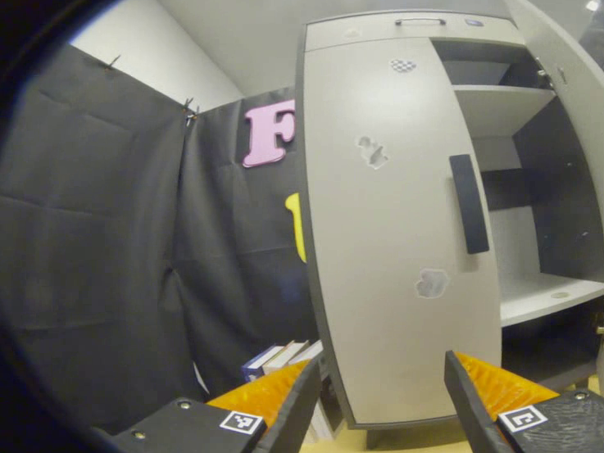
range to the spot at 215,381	929 mm
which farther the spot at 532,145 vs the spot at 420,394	the spot at 532,145
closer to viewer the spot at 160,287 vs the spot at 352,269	the spot at 352,269
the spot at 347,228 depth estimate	366 mm
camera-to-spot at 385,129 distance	359 mm
